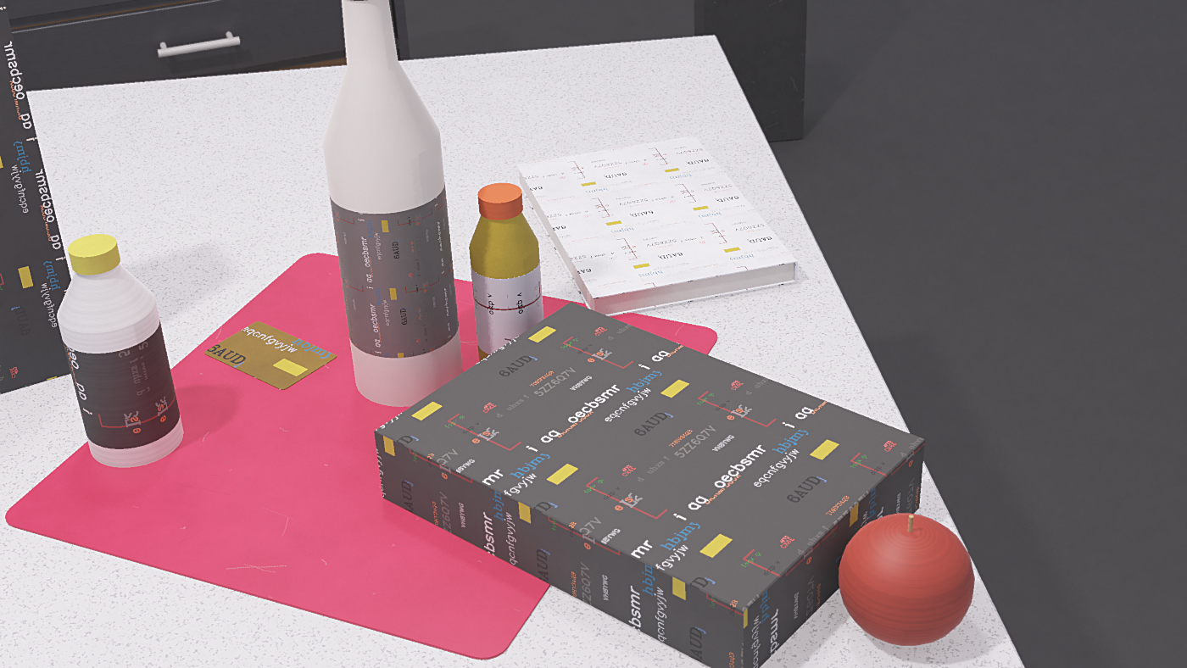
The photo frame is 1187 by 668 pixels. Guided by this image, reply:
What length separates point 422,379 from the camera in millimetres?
1117

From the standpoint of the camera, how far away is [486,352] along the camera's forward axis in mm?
1152

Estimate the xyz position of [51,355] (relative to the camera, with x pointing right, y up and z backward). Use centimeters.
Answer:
(-38.7, -1.5, -116.7)

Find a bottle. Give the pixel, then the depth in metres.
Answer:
(118, 359), 1.035 metres

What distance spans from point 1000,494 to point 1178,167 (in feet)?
3.360

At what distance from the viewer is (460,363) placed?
3.762ft

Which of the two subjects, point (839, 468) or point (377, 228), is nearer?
point (839, 468)

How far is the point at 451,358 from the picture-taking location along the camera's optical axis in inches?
44.42

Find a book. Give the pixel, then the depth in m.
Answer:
[653,226], 1.293 m

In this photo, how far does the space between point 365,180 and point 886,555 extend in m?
0.402

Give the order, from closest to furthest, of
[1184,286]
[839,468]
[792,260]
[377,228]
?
1. [839,468]
2. [377,228]
3. [792,260]
4. [1184,286]

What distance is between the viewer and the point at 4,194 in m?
1.097

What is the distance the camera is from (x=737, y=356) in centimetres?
116.7

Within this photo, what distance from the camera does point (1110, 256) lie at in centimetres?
258.0

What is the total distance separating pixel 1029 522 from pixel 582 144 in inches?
34.76

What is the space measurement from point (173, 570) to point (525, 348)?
265 millimetres

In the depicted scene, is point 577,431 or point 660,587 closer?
point 660,587

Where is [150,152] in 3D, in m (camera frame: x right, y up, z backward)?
(-0.405, 0.166, -1.495)

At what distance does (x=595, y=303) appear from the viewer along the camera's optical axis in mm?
1209
